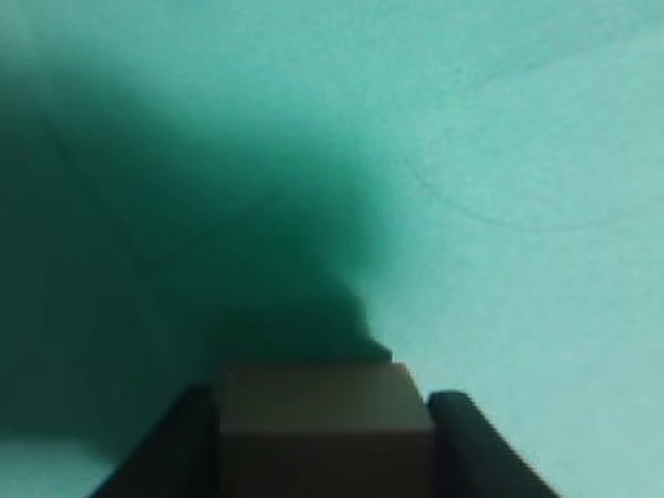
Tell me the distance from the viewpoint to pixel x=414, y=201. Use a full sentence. Measured from the camera, pixel x=414, y=201 is 5.1 in away.
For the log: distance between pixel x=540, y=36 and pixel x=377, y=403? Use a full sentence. A string stretched from pixel x=540, y=36 to pixel x=377, y=403 would measure 2.5 in.
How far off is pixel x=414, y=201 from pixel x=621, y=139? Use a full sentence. The distance separating pixel x=621, y=139 and pixel x=414, y=201 is roughly 1.4 in.
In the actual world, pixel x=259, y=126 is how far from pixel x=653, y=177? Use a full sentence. The Euclidean distance from pixel x=259, y=126 to pixel x=653, y=177 measures 2.6 in.
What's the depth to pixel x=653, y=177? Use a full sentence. From the viewpoint of this photo, pixel x=653, y=177 is 5.3 in away.
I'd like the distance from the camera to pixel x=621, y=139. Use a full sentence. The distance between the lens and pixel x=621, y=139 is 5.2 in.
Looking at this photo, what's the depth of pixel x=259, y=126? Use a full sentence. The distance between the lens and pixel x=259, y=126 is 4.9 in.
